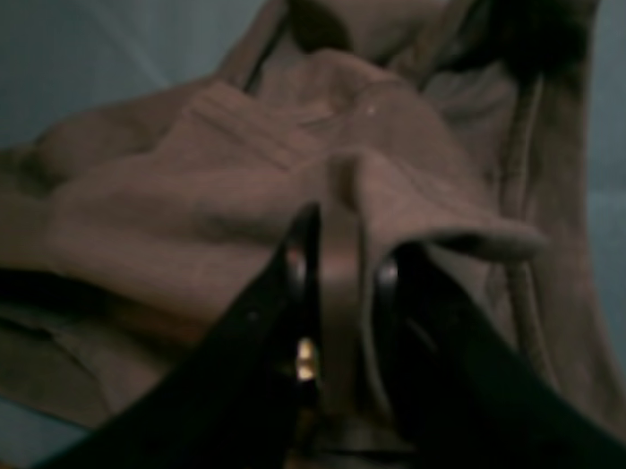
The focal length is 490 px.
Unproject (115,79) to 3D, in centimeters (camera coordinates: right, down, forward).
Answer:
(-10.7, -8.4, 28.4)

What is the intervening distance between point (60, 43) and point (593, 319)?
0.321m

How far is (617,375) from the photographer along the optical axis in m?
0.141

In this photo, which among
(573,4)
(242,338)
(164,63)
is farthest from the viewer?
(164,63)

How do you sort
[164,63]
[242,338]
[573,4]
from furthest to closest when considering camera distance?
[164,63] → [573,4] → [242,338]

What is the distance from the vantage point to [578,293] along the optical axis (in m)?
0.141

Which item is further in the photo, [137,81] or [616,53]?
[137,81]

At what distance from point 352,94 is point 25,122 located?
24.5 cm

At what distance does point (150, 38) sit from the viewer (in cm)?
27.5

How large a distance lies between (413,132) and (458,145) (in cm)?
1.5

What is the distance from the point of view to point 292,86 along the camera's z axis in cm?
17.2

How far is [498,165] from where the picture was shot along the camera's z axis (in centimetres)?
15.2

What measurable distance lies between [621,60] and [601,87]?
1.4 cm

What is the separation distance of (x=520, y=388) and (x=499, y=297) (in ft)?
0.287

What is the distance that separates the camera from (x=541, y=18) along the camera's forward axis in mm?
146

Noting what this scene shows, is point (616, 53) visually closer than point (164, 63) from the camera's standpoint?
Yes

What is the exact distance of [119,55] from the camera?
0.286 m

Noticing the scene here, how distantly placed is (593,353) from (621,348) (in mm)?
11

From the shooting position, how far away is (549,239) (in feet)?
0.469

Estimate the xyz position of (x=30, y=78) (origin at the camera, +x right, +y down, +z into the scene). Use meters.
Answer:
(-0.172, -0.095, 0.323)

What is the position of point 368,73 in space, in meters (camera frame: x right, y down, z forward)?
(0.019, -0.052, 0.161)

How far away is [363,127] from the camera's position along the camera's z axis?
0.156 m

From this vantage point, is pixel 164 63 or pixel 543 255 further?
pixel 164 63
